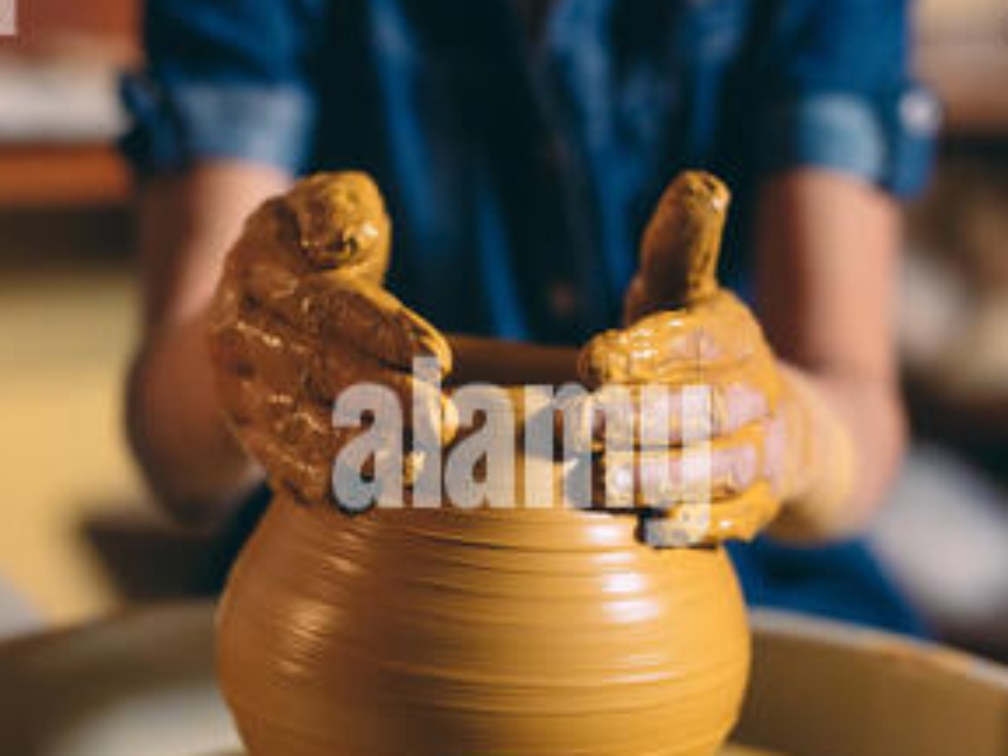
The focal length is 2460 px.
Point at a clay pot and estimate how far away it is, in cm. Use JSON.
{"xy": [477, 701], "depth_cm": 75.3}
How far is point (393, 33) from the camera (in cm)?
115.1
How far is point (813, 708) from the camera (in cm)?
98.4
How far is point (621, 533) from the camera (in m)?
0.774
